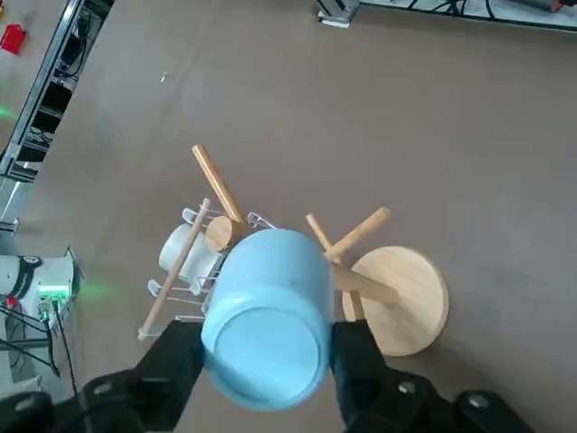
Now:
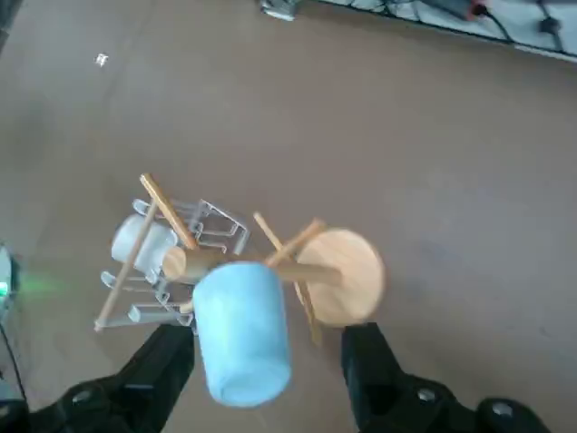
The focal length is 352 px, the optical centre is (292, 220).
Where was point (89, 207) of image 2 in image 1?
[144, 216]
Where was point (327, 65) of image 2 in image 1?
[387, 71]
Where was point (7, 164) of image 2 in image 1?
[78, 176]
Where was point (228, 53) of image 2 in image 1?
[283, 64]
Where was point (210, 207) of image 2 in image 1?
[258, 218]
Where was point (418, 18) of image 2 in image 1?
[491, 15]
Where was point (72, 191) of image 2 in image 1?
[130, 201]
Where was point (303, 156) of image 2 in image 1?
[358, 167]
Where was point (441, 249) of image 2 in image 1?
[519, 272]
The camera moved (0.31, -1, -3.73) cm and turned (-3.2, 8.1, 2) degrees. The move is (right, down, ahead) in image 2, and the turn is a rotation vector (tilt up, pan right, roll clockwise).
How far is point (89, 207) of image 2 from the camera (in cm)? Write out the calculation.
Match in image 1: (144, 216)
Lens distortion: small
Corrected for the turn = (144, 216) rotated by (3.2, -8.1, -2) degrees = (81, 202)
Disparity in x = 81 - 89 = -8 px, too small to triangulate
Depth by eye: about 91.0 cm
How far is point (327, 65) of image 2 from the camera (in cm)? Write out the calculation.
Match in image 1: (387, 71)
Lens distortion: small
Corrected for the turn = (387, 71) rotated by (3.2, -8.1, -2) degrees = (331, 49)
Disparity in y = 49 - 65 = -16 px
Pixels from centre = 49 - 220 = -171 px
Depth = (focal length * move down - pixels from centre * move ahead) / disparity = (352 * (-1) - (-171) * (-3.73)) / (-16) = (-352 - 637.83) / (-16) = -989.83 / (-16) = 61.9 cm
